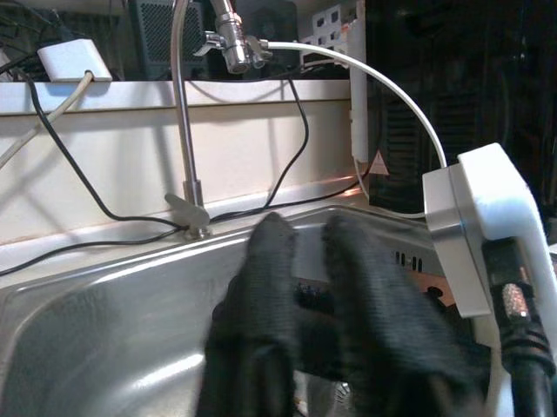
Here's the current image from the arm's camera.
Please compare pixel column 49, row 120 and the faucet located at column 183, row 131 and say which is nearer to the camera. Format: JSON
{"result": "pixel column 49, row 120"}
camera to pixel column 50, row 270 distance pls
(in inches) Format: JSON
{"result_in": 18.2}
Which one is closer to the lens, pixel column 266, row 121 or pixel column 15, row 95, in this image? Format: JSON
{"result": "pixel column 15, row 95"}
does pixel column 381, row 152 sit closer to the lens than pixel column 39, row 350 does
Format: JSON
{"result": false}
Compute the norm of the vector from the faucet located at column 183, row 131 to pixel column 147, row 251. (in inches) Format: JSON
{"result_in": 7.3}
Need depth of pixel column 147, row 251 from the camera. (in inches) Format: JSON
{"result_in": 20.4}
